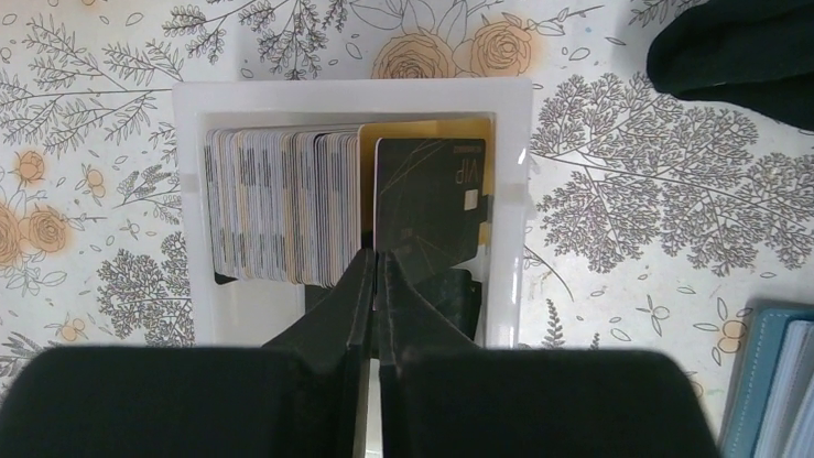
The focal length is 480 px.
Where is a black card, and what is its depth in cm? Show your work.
Pixel: (429, 210)
Edges: (430, 139), (430, 275)
Size in the image = 275 - 139 = 136 px
Physical size ≈ 4.1 cm
Depth = focal length · physical size / size in the image = 480 · 4.1 / 136 = 14.5 cm
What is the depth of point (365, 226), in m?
0.144
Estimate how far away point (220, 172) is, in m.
0.158
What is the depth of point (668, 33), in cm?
16.2
